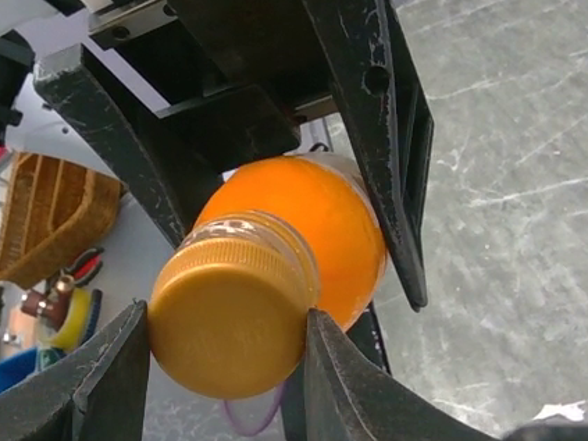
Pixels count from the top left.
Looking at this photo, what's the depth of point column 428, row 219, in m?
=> Approximately 0.59 metres
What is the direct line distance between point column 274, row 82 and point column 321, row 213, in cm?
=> Approximately 6 centimetres
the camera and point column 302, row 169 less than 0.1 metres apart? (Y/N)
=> N
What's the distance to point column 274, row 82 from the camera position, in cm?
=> Approximately 22 centimetres
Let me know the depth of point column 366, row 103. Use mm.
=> Approximately 189 millimetres
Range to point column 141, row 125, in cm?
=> Approximately 21 centimetres
